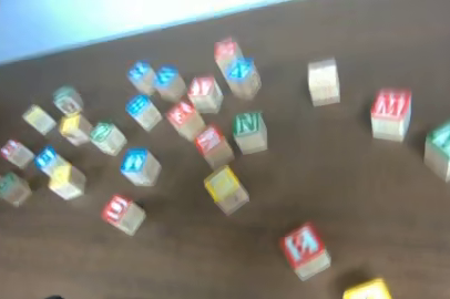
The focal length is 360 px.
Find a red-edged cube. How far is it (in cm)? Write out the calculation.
Pixel: (390, 112)
Endpoints: (391, 89), (391, 140)
Size in the image = 140 - 89 = 51 px
True size ≈ 5.0 cm
Depth = focal length · true size / size in the image = 360 · 5.0 / 51 = 35.3 cm
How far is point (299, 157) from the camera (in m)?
0.39
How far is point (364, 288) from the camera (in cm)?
26.7
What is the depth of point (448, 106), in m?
0.36
